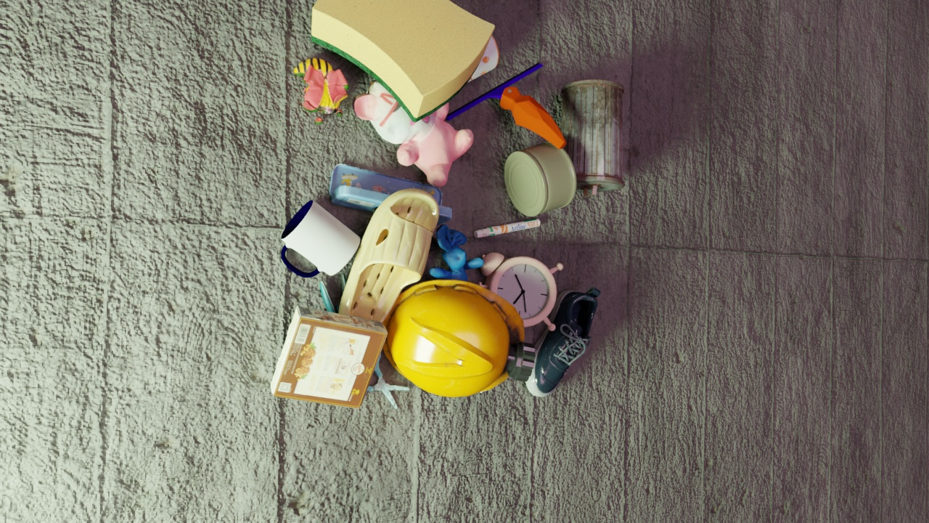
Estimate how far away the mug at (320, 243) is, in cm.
106.1
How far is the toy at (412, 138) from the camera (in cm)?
113.7
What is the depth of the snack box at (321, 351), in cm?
105.3
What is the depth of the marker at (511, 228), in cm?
127.3
